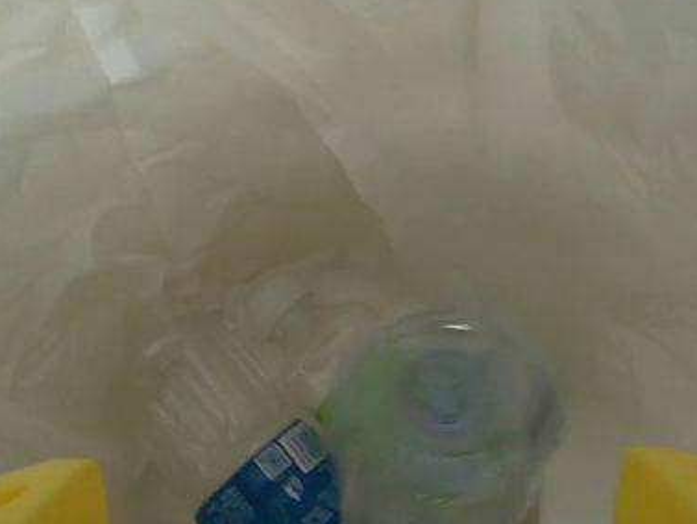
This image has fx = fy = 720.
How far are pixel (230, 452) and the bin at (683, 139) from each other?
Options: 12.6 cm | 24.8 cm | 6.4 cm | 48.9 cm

24.8 cm

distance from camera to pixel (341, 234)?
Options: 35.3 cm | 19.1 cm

35.3 cm

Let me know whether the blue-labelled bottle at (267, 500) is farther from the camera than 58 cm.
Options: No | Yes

No

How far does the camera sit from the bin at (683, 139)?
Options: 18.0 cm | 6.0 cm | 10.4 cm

18.0 cm

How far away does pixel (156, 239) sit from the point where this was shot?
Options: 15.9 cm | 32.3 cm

32.3 cm

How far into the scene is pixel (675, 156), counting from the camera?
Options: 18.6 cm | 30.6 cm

18.6 cm

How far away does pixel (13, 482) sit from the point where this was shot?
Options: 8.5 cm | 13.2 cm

8.5 cm

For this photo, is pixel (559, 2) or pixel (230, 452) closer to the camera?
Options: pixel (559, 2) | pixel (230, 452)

pixel (559, 2)

